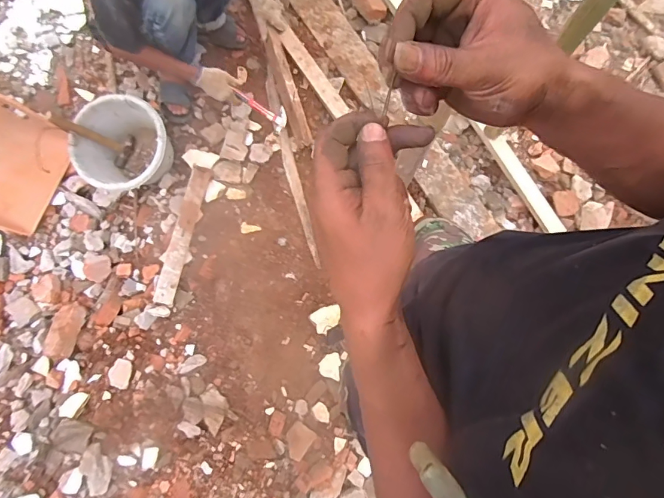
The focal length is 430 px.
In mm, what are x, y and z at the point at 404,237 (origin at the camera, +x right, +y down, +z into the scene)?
(44, -7, 266)

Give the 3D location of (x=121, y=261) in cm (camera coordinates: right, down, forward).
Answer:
(-71.2, 4.3, 146.4)

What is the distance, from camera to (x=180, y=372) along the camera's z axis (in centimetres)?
132.2

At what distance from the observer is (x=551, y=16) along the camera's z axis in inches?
69.84

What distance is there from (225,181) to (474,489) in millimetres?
1383

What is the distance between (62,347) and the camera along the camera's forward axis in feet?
4.32

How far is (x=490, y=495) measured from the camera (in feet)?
0.78

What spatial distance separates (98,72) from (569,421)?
187.7 cm

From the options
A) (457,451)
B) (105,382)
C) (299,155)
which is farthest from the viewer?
(299,155)

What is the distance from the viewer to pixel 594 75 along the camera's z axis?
284mm

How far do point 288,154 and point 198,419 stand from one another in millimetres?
925

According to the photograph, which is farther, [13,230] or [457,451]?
[13,230]

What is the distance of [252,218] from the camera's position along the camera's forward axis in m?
1.50

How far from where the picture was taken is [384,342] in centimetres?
28.7

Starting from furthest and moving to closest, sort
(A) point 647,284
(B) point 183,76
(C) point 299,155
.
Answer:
1. (C) point 299,155
2. (B) point 183,76
3. (A) point 647,284

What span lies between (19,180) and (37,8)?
726mm

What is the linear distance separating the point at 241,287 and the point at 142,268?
1.102 ft

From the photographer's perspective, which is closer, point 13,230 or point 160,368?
point 160,368

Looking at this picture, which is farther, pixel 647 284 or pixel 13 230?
pixel 13 230

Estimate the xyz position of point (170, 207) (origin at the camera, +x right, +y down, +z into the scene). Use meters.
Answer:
(-0.552, -0.140, 1.478)

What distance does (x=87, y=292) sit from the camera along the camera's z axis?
1443 mm

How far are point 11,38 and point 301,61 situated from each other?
111.4 cm

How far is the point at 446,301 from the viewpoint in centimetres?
43.1
